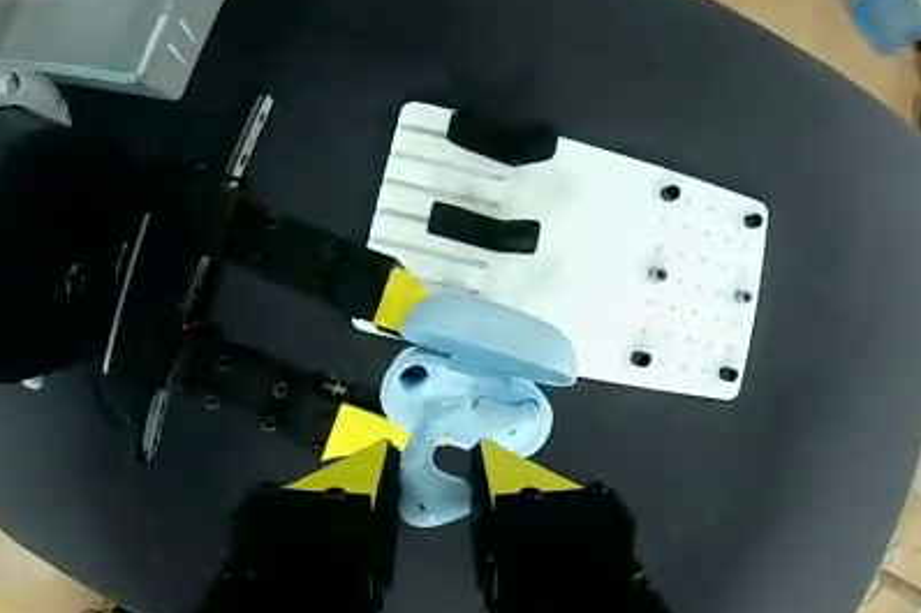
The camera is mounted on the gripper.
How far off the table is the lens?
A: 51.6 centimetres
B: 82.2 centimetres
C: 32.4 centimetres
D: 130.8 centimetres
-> C
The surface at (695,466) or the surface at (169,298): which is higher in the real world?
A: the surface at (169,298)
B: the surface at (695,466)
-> A
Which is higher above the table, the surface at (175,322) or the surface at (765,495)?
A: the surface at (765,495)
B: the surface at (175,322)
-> B
